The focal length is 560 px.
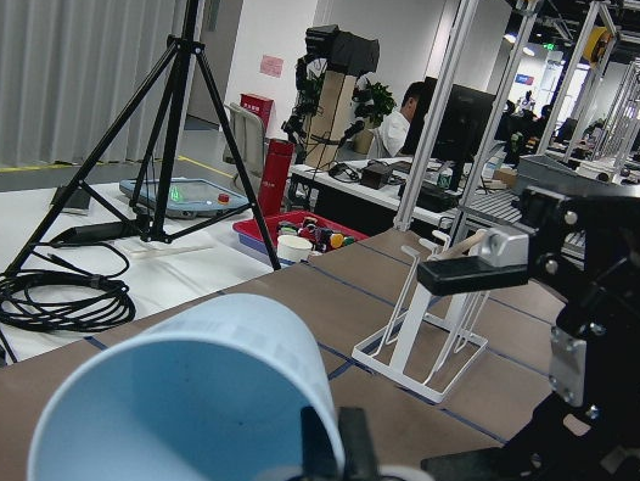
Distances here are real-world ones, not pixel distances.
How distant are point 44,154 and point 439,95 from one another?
3.33m

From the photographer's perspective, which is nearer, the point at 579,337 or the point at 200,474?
the point at 200,474

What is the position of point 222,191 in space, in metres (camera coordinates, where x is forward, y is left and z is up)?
(1.552, 0.271, 0.135)

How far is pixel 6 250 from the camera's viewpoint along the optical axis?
978mm

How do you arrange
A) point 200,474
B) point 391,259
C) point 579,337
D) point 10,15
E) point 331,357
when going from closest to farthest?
point 200,474
point 579,337
point 331,357
point 391,259
point 10,15

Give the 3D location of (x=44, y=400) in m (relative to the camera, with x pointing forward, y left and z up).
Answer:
(0.540, 0.268, -0.155)

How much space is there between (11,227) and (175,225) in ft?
1.13

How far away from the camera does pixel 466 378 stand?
0.80 m

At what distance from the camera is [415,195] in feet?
4.61

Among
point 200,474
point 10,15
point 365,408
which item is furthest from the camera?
point 10,15

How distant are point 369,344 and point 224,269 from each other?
0.43m

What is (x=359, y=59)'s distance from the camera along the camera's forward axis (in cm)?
221.5

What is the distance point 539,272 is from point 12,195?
125.7 cm

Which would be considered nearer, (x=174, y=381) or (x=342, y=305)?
(x=174, y=381)

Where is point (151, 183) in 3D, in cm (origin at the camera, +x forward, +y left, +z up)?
(126.2, 38.1, 12.9)

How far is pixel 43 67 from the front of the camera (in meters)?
3.60

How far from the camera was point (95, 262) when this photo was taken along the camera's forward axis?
3.363 ft

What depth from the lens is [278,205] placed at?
1461 mm

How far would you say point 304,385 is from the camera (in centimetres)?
13.9

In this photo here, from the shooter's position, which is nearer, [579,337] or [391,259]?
[579,337]

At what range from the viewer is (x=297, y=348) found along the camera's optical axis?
0.17 m

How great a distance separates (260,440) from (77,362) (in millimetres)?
475

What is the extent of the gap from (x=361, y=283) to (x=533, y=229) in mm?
803
